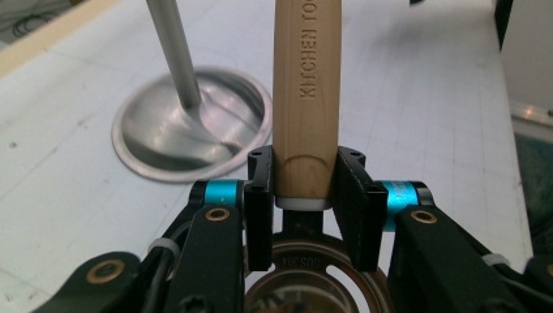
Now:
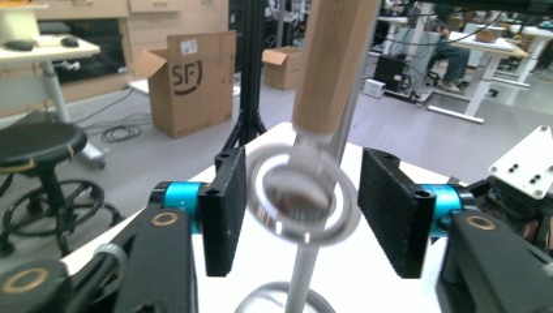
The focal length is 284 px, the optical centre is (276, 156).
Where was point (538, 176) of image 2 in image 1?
out of view
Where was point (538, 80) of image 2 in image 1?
out of view
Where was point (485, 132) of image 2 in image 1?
out of view
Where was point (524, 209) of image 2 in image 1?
out of view
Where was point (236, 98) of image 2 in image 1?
out of view
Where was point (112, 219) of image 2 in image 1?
hidden
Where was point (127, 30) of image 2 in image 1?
out of view
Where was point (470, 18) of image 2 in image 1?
out of view
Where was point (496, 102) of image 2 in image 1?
out of view
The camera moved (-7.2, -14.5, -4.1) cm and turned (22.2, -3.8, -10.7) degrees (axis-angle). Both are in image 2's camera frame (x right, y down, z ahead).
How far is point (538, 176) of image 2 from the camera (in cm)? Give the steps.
In image 1: out of view, so can't triangulate
Depth: about 29.8 cm
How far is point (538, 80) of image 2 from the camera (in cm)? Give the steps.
In image 1: out of view, so can't triangulate
Depth: about 445.7 cm
